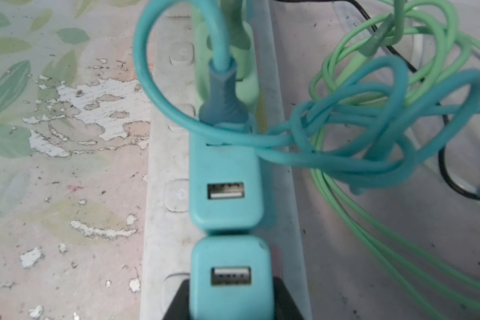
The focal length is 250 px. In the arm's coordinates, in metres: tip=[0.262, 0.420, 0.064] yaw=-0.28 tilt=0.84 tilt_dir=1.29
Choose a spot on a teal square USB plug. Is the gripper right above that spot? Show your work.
Teal square USB plug: at (230, 254)
Spot straight below the gripper: (225, 292)
Offset right in the picture ~ 0.002 m
Offset up in the picture ~ 0.012 m
Picture right, in the arm's axes = (cos(yaw), sin(yaw)) = (cos(-0.28), sin(-0.28)) = (0.961, -0.276)
Picture up, in the arm's axes = (-sin(yaw), cos(yaw)) = (0.276, 0.961)
Move = offset right * picture right + offset up * picture up = 0.002 * (0.961, -0.276) + 0.012 * (0.276, 0.961) = (0.005, 0.011) m
Goal = tip + move = (0.262, 0.420) + (0.005, 0.011) = (0.267, 0.431) m
Length of the move = sqrt(0.005**2 + 0.011**2) = 0.012 m
Lined up (within 0.02 m)? 0.012 < 0.02, so yes
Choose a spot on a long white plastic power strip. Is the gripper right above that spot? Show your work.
Long white plastic power strip: at (162, 161)
Spot straight below the gripper: (225, 292)
Offset right in the picture ~ -0.030 m
Offset up in the picture ~ 0.052 m
Picture right, in the arm's axes = (cos(yaw), sin(yaw)) = (cos(-0.28), sin(-0.28)) = (0.961, -0.276)
Picture up, in the arm's axes = (-sin(yaw), cos(yaw)) = (0.276, 0.961)
Move = offset right * picture right + offset up * picture up = -0.030 * (0.961, -0.276) + 0.052 * (0.276, 0.961) = (-0.014, 0.058) m
Goal = tip + move = (0.262, 0.420) + (-0.014, 0.058) = (0.248, 0.478) m
Length of the move = sqrt((-0.014)**2 + 0.058**2) = 0.060 m
Lined up (within 0.02 m)? 0.060 >= 0.02, so no
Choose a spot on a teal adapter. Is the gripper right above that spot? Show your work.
Teal adapter: at (226, 192)
Spot straight below the gripper: (225, 292)
Offset right in the picture ~ 0.000 m
Offset up in the picture ~ 0.030 m
Picture right, in the arm's axes = (cos(yaw), sin(yaw)) = (cos(-0.28), sin(-0.28)) = (0.961, -0.276)
Picture up, in the arm's axes = (-sin(yaw), cos(yaw)) = (0.276, 0.961)
Move = offset right * picture right + offset up * picture up = 0.000 * (0.961, -0.276) + 0.030 * (0.276, 0.961) = (0.008, 0.029) m
Goal = tip + move = (0.262, 0.420) + (0.008, 0.029) = (0.270, 0.449) m
Length of the move = sqrt(0.008**2 + 0.029**2) = 0.030 m
Lined up (within 0.02 m)? 0.030 >= 0.02, so no
